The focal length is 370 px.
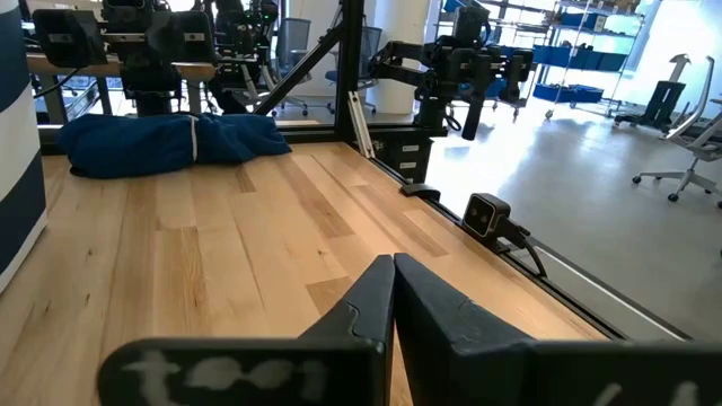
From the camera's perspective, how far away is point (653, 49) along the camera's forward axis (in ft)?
14.287

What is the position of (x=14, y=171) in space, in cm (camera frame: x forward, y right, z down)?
(31.5, -30.5, -3.0)

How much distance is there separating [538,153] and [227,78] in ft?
10.192

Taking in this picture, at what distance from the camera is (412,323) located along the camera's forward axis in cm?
8.1

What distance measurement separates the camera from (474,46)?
2.500 feet

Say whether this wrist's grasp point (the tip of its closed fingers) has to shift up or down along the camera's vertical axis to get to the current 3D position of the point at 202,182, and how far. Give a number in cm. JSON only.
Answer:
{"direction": "up", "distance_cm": 5.6}

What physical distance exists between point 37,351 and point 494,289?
0.396 meters

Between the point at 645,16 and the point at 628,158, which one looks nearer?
the point at 628,158

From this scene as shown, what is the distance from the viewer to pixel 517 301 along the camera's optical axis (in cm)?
37.1

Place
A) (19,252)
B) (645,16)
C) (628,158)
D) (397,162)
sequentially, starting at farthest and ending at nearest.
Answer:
(645,16), (628,158), (397,162), (19,252)

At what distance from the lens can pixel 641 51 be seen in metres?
4.463

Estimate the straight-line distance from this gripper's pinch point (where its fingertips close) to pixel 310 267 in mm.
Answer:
291

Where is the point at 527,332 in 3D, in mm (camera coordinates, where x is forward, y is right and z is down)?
(333, 150, 115)

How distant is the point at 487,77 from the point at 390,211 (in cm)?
38.9

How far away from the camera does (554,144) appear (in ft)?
13.617

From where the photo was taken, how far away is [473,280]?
397 millimetres

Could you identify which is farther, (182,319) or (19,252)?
(19,252)

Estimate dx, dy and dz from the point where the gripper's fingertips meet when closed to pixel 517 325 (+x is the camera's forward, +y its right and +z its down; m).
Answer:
(0.230, 0.133, 0.092)

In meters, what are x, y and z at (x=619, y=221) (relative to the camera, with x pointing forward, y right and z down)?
(2.513, 1.777, 0.106)

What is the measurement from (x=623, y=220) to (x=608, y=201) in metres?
0.315

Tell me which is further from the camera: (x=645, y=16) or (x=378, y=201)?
(x=645, y=16)

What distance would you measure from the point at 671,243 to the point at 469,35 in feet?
7.808

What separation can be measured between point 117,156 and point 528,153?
12.714 feet

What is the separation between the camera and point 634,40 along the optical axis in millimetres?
4451

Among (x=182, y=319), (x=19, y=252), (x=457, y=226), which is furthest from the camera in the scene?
(x=457, y=226)

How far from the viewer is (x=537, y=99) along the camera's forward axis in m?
5.064

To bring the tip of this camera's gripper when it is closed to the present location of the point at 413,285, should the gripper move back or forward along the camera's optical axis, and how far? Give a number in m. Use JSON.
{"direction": "back", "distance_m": 0.027}
